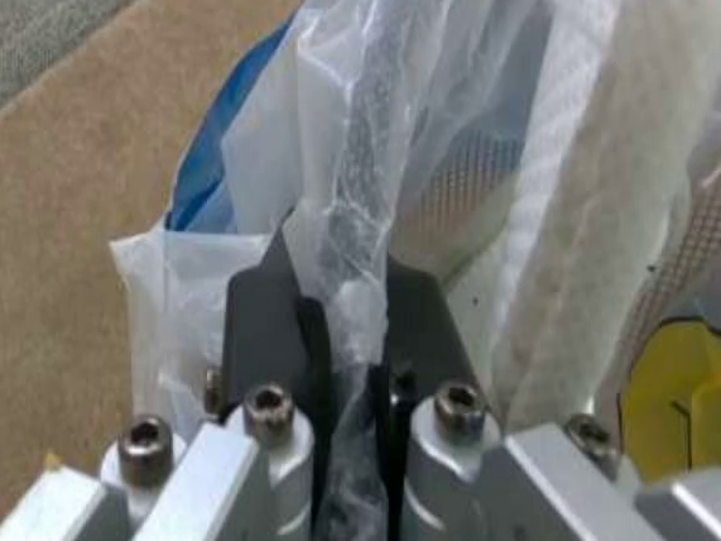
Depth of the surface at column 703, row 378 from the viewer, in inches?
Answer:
9.1
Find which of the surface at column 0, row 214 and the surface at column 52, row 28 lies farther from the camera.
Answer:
surface at column 52, row 28
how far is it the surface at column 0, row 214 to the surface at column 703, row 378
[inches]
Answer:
18.9
